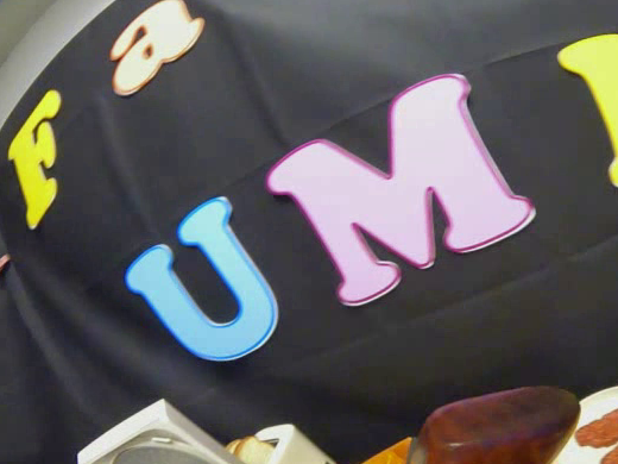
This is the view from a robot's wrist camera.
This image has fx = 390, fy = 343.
[INFO] 3D dist the surface at (580, 100) to the surface at (226, 424): 1.01 meters.
[INFO] closer to viewer the surface at (458, 384) vs the surface at (492, 50): The surface at (492, 50).
[INFO] the surface at (580, 100) depth from viewpoint: 0.46 meters.
[INFO] line length the surface at (369, 0) to the surface at (220, 319): 0.70 meters.
[INFO] sensor-to-surface at (220, 319) distance: 0.72 meters.
[INFO] proximity winner the surface at (456, 33) vs the surface at (226, 424): The surface at (456, 33).
[INFO] the surface at (369, 0) depth value: 0.54 meters.
